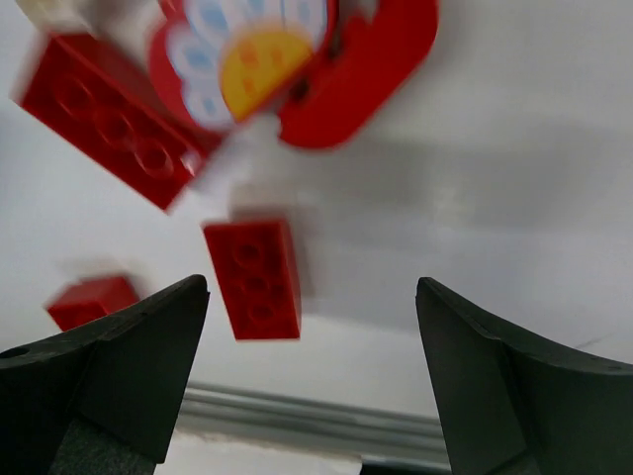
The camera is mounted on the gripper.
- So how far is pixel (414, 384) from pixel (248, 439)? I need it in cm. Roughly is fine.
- Approximately 12 centimetres.
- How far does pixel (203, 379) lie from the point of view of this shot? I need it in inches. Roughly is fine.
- Approximately 9 inches.
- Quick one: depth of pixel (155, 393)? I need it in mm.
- Approximately 106 millimetres.
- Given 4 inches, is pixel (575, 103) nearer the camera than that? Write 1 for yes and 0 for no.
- 0
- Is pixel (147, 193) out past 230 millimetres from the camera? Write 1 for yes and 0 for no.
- 0
